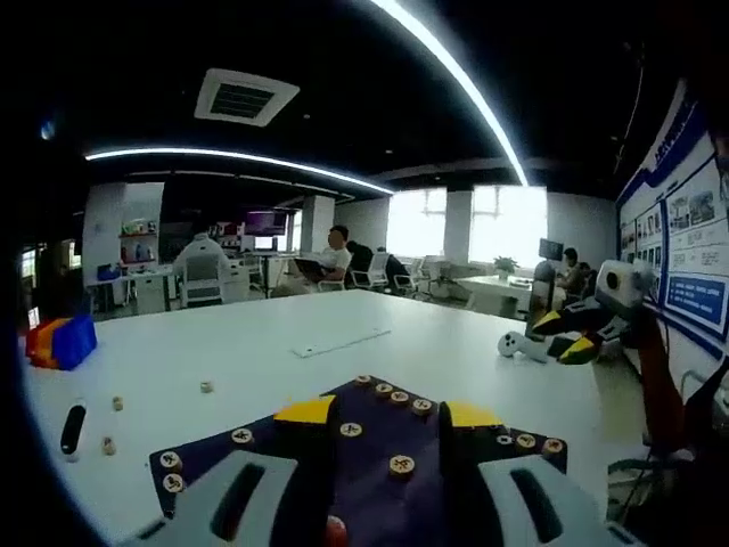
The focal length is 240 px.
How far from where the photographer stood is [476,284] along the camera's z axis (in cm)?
236.6

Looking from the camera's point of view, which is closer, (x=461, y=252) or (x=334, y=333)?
(x=334, y=333)

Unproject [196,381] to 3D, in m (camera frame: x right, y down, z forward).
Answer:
(-0.332, 0.156, 0.315)

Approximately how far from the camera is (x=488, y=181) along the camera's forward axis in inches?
166.70

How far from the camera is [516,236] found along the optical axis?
4.143 meters

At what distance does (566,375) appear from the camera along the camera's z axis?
1.303 ft

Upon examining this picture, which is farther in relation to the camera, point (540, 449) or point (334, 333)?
point (334, 333)

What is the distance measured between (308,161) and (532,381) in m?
4.683

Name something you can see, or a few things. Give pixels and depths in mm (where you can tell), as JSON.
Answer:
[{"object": "purple cloth chessboard", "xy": [376, 501]}, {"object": "white strip", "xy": [340, 342], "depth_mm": 585}]

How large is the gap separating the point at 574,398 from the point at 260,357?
2.096 ft

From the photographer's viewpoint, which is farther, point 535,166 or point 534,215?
point 534,215

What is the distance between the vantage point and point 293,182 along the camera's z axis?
16.445 ft

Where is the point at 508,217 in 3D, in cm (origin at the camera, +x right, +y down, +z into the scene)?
(254.9, -154.1, 418.7)

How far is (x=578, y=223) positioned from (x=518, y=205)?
4.247 feet

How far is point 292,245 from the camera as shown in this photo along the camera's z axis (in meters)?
6.600

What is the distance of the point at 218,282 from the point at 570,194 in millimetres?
5774

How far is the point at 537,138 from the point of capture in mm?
2279

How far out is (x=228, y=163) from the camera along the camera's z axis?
11.292 ft
